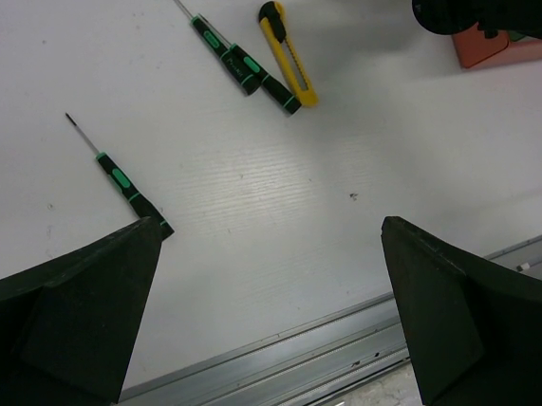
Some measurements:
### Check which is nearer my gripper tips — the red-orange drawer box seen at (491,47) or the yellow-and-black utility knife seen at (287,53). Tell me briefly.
My pick is the yellow-and-black utility knife.

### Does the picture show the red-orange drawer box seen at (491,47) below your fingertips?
No.

